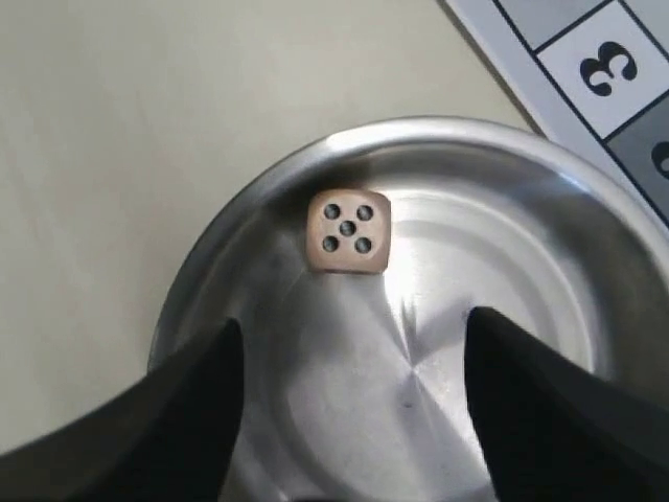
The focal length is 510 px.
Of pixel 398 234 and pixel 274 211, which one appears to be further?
pixel 398 234

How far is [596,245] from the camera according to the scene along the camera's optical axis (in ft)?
0.617

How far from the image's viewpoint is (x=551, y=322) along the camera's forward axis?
0.683 ft

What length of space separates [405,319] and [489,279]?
0.125ft

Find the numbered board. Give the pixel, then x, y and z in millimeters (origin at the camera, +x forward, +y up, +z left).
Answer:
(585, 74), at (216, 65, -105)

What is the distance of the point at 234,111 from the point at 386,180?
0.069 meters

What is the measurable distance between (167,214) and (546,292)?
15.6 centimetres

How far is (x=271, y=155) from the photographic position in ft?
0.696

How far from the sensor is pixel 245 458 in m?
0.199

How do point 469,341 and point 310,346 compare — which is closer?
point 469,341

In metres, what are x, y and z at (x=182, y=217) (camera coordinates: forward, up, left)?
(0.210, 0.006, 0.061)

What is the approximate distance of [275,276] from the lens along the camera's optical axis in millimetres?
205

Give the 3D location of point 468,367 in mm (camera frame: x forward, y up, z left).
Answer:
(117, -31, -30)

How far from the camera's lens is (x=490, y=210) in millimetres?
208

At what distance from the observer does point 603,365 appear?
0.662 feet

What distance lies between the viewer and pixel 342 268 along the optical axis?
0.181m

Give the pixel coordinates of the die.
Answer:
(349, 231)

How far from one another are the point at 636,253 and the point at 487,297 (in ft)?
0.184

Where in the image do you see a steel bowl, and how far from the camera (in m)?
(585, 208), 0.177 m

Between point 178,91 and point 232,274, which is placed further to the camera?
point 178,91
